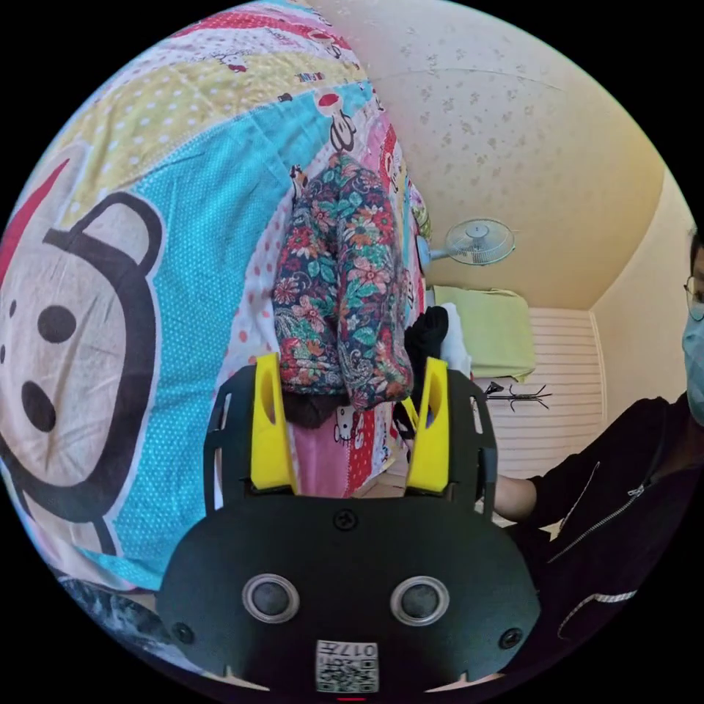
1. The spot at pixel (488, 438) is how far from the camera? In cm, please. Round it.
approx. 7cm
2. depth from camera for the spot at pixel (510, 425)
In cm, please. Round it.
approx. 159cm
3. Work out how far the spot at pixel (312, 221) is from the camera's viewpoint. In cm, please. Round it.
approx. 16cm
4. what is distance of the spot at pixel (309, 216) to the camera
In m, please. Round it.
approx. 0.16m
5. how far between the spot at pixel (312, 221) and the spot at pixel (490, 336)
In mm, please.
approx. 1993mm
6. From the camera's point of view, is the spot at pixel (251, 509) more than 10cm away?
no
